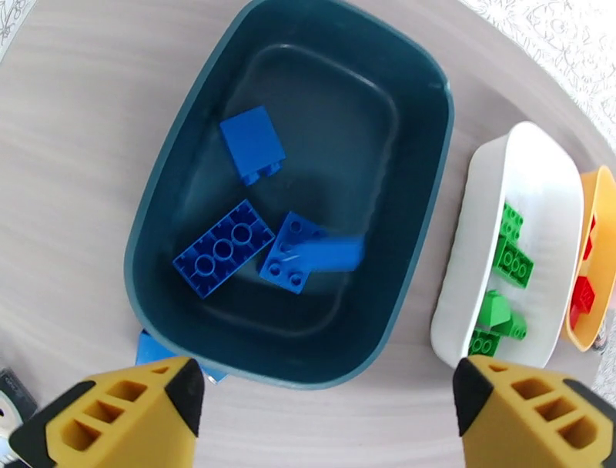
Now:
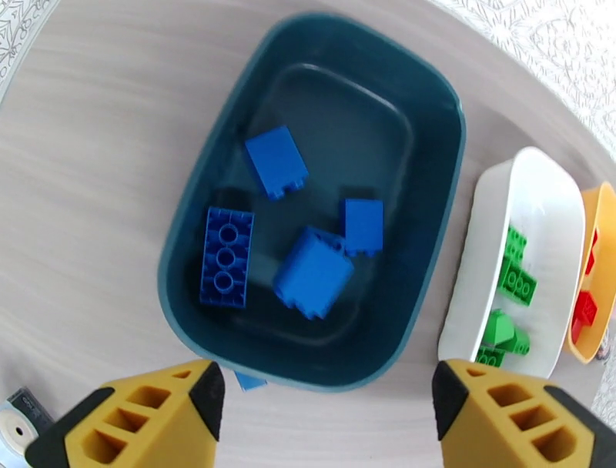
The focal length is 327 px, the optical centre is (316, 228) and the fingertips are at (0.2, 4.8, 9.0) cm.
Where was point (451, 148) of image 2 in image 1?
[438, 128]
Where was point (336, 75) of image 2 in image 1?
[317, 55]
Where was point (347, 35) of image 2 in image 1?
[326, 12]
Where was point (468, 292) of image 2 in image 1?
[462, 269]
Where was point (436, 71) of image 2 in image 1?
[422, 49]
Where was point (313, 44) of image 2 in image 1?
[290, 23]
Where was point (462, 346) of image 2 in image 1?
[456, 327]
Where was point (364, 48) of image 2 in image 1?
[347, 24]
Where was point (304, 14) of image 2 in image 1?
out of view
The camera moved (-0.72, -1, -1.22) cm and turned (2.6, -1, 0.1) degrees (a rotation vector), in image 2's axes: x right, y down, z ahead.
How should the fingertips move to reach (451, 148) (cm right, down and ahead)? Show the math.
In image 1: (438, 128)
Lens distortion: too large to triangulate
Depth ≈ 22.3 cm
Right of the camera ≈ 10.1 cm
Down from the camera ≈ -6.0 cm
Offset = (right, down, depth) − fingertips = (10.1, -6.0, 22.3) − (0.2, 4.8, 9.0) = (9.9, -10.8, 13.3) cm
Between the fingers? no
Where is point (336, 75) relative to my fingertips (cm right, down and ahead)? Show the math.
In image 1: (317, 55)
Lens distortion: too large to triangulate
Depth ≈ 25.6 cm
Right of the camera ≈ 1.7 cm
Down from the camera ≈ -13.1 cm
Offset = (right, down, depth) − fingertips = (1.7, -13.1, 25.6) − (0.2, 4.8, 9.0) = (1.5, -17.9, 16.6) cm
Between the fingers? no
